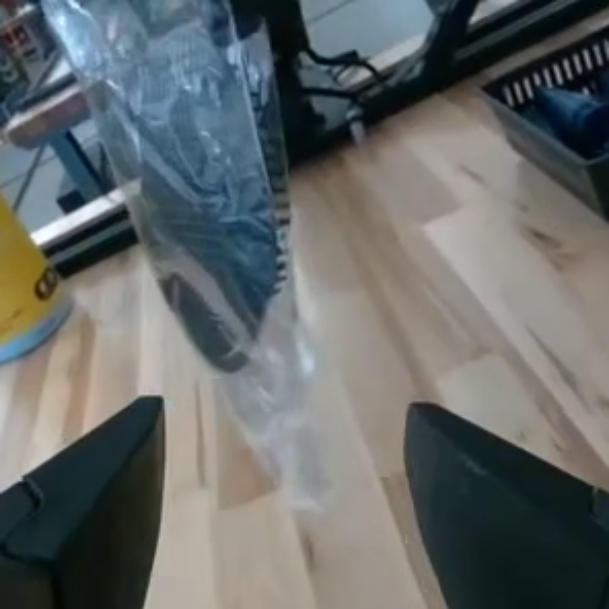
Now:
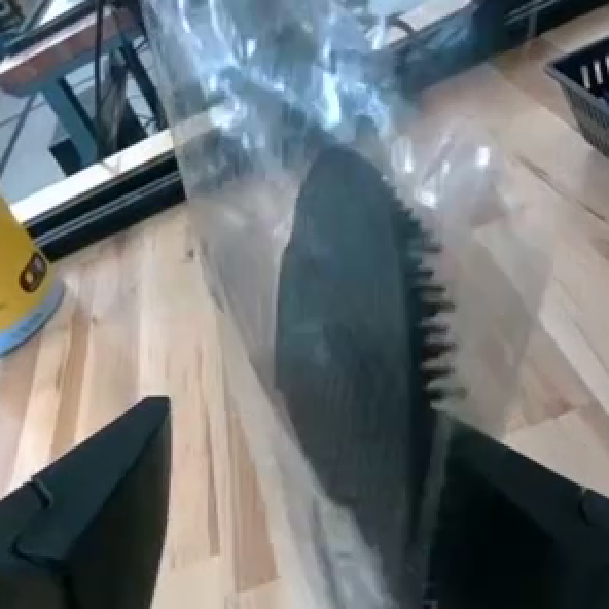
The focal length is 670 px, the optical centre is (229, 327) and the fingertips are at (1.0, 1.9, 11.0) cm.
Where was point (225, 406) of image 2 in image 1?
[212, 379]
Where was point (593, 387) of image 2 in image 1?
[510, 335]
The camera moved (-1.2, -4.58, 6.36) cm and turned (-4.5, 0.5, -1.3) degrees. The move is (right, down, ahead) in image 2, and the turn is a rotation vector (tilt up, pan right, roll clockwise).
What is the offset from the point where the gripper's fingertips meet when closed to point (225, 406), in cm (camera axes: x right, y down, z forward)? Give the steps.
Same point in image 1: (212, 379)
Lens distortion: small
Corrected for the turn = (212, 379) rotated by (4.5, -0.5, 1.3) degrees = (206, 326)
Disparity in y = 326 - 406 = -80 px
Pixels from centre = 326 - 327 = -1 px
Depth = (focal length * move down - pixels from centre * move ahead) / disparity = (670 * (-4.58) - (-1) * 6.36) / (-80) = (-3068.6 - (-6.36)) / (-80) = -3062.24 / (-80) = 38.3 cm
Right of the camera = (x - centre x) * depth / focal length = (225 - 229) * 38.3 / 670 = -0.2 cm
Down from the camera = (y - centre y) * depth / focal length = (406 - 327) * 38.3 / 670 = 4.5 cm
Offset = (right, down, depth) - fingertips = (-0.2, 4.5, 38.3) - (1.0, 1.9, 11.0) = (-1.2, 2.6, 27.3) cm
Is that point where the fingertips would close? no
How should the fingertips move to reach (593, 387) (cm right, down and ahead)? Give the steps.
Same point in image 1: (510, 335)
Lens distortion: small
Corrected for the turn = (510, 335) rotated by (4.5, -0.5, 1.3) degrees = (504, 289)
Disparity in y = 289 - 387 = -98 px
Pixels from centre = 289 - 327 = -38 px
Depth = (focal length * move down - pixels from centre * move ahead) / disparity = (670 * (-4.58) - (-38) * 6.36) / (-98) = (-3068.6 - (-241.68)) / (-98) = -2826.92 / (-98) = 28.8 cm
Right of the camera: about 15.8 cm
Down from the camera: about 2.6 cm
Offset = (right, down, depth) - fingertips = (15.8, 2.6, 28.8) - (1.0, 1.9, 11.0) = (14.8, 0.7, 17.8) cm
Is that point where the fingertips would close? no
